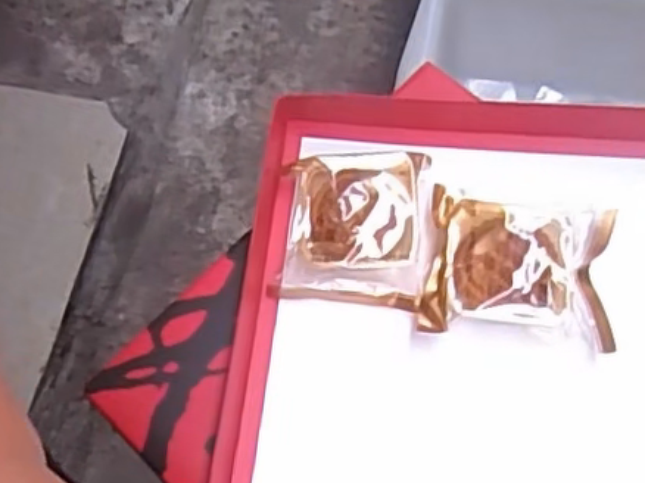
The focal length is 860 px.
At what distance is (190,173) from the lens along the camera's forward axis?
4.404 ft

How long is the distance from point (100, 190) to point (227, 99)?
339 millimetres

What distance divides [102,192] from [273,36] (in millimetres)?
472

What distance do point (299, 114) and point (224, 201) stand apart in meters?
0.71

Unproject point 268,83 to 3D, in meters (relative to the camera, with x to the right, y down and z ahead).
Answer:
(-0.089, -0.261, 1.407)

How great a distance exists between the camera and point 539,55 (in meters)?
0.83

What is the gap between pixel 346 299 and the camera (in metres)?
0.58

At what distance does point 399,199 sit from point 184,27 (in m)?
0.85

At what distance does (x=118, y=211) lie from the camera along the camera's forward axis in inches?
47.44

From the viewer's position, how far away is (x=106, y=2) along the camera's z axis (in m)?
1.30

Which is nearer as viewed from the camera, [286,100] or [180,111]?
[286,100]

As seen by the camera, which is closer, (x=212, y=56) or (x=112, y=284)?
(x=112, y=284)

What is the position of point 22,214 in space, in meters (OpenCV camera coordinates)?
(-0.397, -0.036, 1.124)

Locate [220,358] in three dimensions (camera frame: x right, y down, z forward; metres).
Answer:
(-0.069, 0.079, 0.576)

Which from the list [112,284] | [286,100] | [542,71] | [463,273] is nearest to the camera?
[463,273]

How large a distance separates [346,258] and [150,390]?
0.16m

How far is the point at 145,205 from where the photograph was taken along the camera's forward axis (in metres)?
1.30

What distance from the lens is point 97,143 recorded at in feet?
3.79

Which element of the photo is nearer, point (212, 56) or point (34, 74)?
point (34, 74)

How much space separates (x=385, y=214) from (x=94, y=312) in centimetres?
74.3

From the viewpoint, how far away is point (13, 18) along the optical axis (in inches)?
51.09

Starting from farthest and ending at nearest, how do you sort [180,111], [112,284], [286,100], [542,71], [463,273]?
1. [180,111]
2. [112,284]
3. [542,71]
4. [286,100]
5. [463,273]

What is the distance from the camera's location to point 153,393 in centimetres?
57.0
